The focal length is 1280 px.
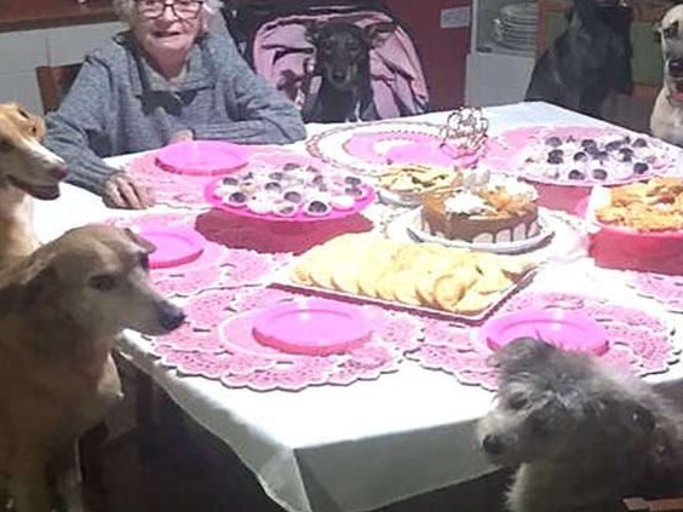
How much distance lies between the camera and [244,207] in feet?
6.48

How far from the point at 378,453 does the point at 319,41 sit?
189 centimetres

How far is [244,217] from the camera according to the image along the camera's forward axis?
6.65 ft

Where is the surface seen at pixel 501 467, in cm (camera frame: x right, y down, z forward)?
(18, 24, 145)

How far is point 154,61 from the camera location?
2.57 metres

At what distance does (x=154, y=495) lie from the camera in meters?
2.49

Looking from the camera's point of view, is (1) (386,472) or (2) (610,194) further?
(2) (610,194)

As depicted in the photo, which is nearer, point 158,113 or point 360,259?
point 360,259

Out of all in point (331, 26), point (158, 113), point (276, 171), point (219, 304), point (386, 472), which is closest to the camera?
point (386, 472)

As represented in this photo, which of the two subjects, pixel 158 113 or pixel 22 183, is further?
pixel 158 113

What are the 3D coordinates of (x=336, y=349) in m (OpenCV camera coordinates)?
(-0.01, 0.12, 1.58)

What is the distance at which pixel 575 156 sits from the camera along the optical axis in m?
2.22

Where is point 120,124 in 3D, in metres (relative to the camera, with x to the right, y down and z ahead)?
(-0.43, -0.26, 2.54)

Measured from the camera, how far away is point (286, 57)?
3191 mm

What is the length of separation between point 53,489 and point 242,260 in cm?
42

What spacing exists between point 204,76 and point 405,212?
2.34 ft

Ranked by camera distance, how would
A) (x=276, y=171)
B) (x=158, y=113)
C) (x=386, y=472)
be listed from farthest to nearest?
(x=158, y=113) > (x=276, y=171) > (x=386, y=472)

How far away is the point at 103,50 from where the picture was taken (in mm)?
2546

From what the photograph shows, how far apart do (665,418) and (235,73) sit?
147cm

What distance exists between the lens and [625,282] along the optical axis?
181 cm

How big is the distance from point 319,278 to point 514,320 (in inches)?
11.2

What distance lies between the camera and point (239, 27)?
327 centimetres

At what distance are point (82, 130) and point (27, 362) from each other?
3.10 feet
